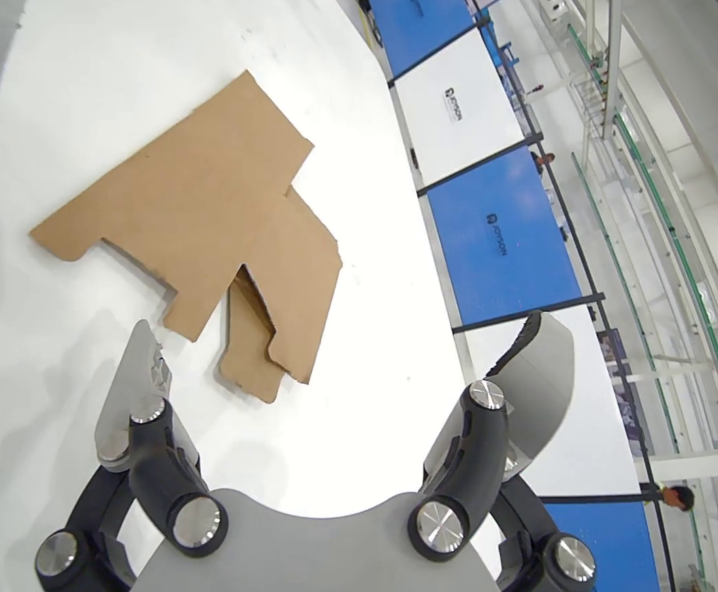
Operator: Measure the straight-line distance from the carton at [201, 223] to the point at [435, 395]. I need it in millimeters.
Robot: 361
Operator: camera to the point at [182, 99] distance pls
I need it in millimeters.
Robot: 212
Operator: From where the camera is, is the point at [435, 395] the more distant one compared to the carton at [201, 223]? Yes or no?
Robot: yes
Operator: which is nearer, the point at [92, 469] or the point at [269, 245]
Robot: point at [92, 469]
Operator: Is it the case that the point at [542, 194] is closer to the camera than the point at [366, 499]? Yes or no?
Robot: no
Operator: What is the distance between the point at [269, 245] and the point at [614, 590], measured point to point, in millimeters?
Robot: 3507
Operator: Tell me the distance from the viewpoint to the point at [614, 590]. I need it in millimeters.
Robot: 2262
